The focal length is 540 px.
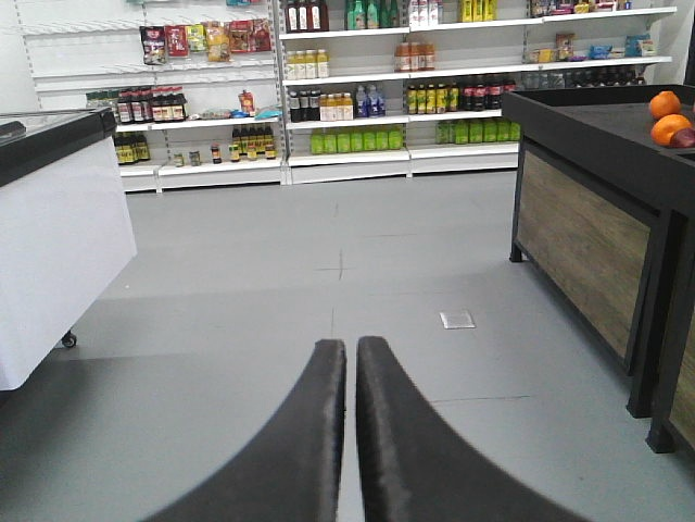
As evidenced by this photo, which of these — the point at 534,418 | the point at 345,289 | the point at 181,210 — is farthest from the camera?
the point at 181,210

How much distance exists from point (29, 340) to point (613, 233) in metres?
1.524

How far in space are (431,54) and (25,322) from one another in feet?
10.898

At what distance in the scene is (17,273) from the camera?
1.228 metres

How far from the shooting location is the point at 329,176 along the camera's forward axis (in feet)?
12.992

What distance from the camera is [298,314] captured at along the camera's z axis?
212.3 centimetres

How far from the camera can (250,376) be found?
1.754 metres

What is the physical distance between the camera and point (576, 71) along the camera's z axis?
3.880 meters

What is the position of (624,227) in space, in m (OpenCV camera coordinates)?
(0.745, -0.044, 1.446)

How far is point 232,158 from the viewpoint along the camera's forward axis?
3.987 metres

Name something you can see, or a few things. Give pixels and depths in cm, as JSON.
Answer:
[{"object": "black wood-panelled stand", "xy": [577, 239], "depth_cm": 176.2}, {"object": "floor plate", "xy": [457, 319], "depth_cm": 202.3}, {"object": "white freezer cabinet", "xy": [53, 250], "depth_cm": 138.7}]

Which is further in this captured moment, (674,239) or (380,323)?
(380,323)

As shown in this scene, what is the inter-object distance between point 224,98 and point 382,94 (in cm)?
121.1

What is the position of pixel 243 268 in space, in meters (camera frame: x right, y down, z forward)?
(-0.490, 0.115, 2.584)

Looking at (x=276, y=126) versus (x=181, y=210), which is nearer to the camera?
(x=181, y=210)

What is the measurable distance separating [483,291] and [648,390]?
84.9 cm

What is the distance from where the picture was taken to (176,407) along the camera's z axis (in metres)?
1.633

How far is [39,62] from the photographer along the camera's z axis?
4027mm
